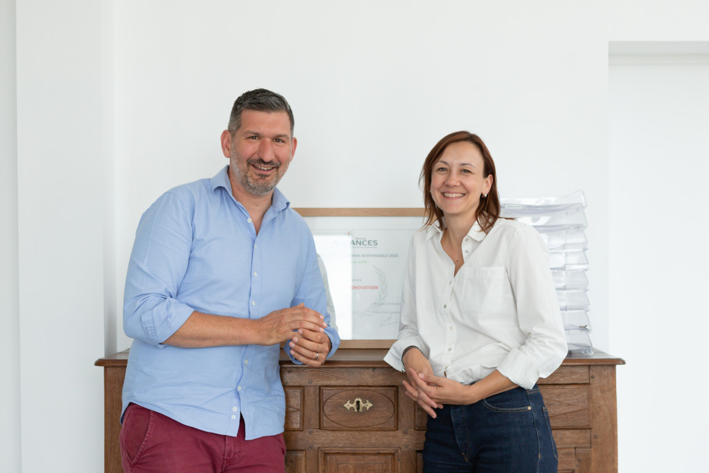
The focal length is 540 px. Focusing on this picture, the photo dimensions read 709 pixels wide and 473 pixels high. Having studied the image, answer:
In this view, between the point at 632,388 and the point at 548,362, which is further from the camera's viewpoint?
the point at 632,388

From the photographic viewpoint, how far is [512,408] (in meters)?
1.56

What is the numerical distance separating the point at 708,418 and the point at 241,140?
2.51 metres

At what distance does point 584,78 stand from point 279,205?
151 centimetres

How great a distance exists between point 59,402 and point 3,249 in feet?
2.44

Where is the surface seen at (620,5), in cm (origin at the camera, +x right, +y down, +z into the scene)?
(118, -103, 240)

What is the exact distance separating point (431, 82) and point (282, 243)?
3.56ft

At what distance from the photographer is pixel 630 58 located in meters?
2.60

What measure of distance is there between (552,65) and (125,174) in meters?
1.95

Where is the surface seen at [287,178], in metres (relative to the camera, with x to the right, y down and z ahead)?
(-0.30, -0.26, 2.41)

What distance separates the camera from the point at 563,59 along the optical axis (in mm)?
2401

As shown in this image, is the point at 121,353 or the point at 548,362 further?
the point at 121,353

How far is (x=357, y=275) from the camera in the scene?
2394 mm

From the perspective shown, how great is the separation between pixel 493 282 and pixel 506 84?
3.78 ft

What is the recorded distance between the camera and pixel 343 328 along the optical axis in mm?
2368

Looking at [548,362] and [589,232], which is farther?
[589,232]

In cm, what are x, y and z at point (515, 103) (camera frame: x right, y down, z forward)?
(71, -59, 240)

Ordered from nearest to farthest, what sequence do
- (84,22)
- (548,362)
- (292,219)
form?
1. (548,362)
2. (292,219)
3. (84,22)

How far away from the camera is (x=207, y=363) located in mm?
1649

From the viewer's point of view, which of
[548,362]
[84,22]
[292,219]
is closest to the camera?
[548,362]

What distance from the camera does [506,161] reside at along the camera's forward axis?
7.87ft

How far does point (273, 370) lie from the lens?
1.83 meters

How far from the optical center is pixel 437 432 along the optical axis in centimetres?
169
